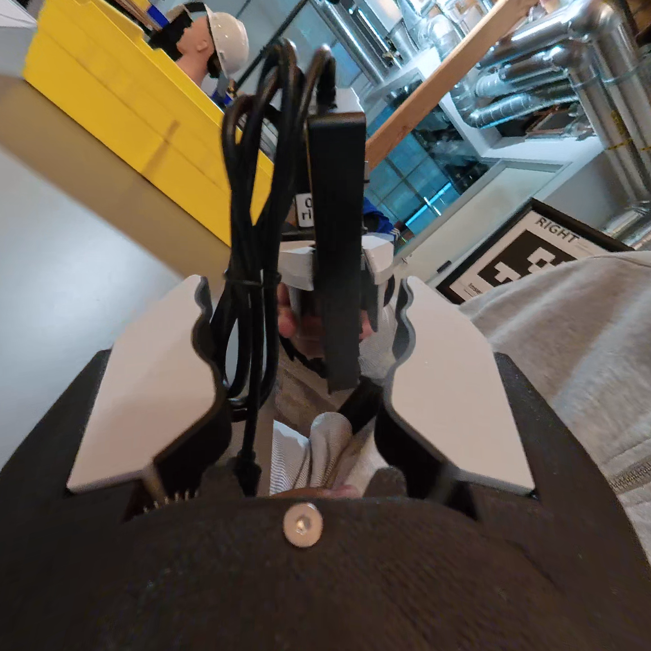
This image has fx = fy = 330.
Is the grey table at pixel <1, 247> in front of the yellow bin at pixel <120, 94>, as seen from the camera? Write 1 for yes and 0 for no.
1

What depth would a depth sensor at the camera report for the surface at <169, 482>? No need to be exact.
0.07 m.

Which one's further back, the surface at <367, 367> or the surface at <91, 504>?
The surface at <367, 367>.

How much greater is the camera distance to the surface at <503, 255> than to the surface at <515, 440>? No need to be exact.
0.74 m.

